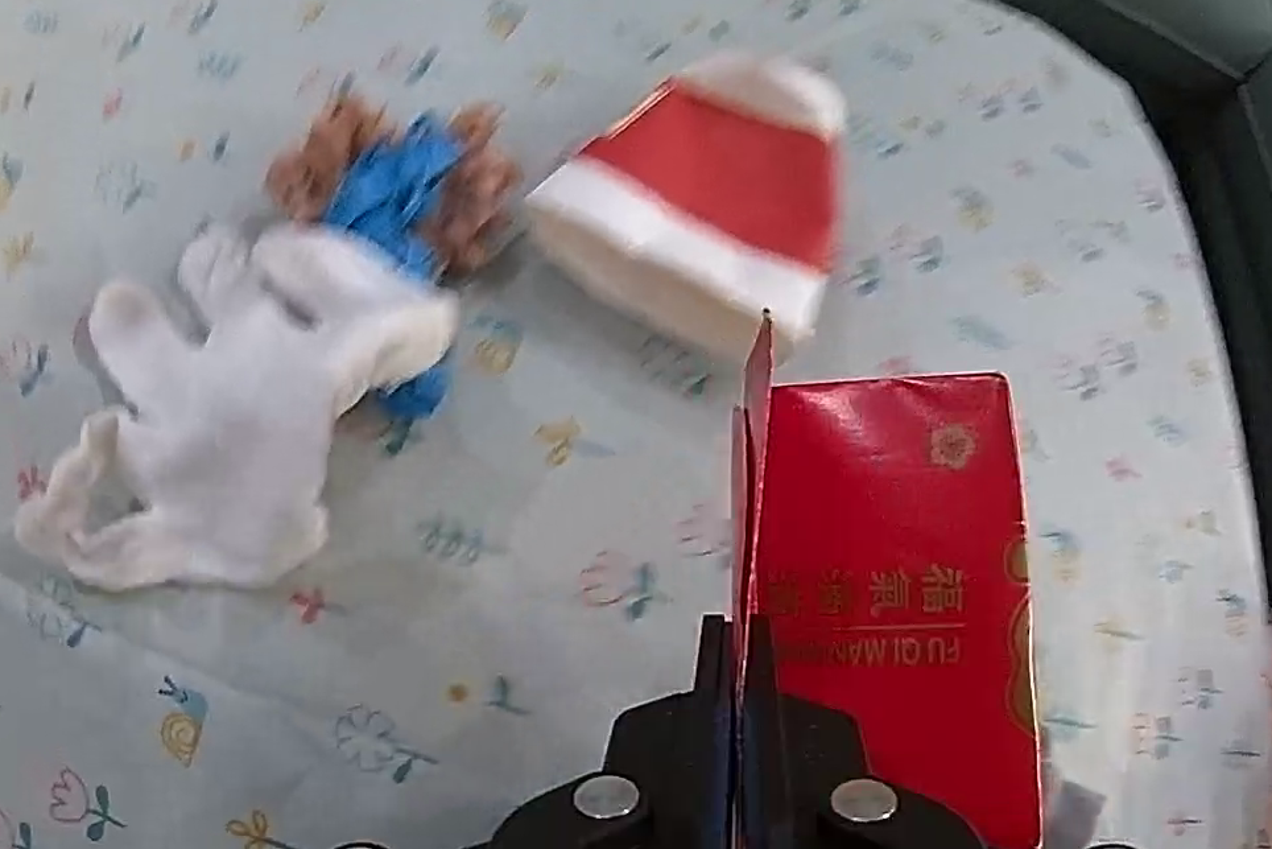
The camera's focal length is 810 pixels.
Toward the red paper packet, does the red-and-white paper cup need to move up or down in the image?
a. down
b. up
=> a.
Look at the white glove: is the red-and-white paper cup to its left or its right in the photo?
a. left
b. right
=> b.
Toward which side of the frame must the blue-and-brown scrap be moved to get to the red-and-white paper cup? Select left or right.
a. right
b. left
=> a.
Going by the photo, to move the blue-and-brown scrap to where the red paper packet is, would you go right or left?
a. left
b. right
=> b.
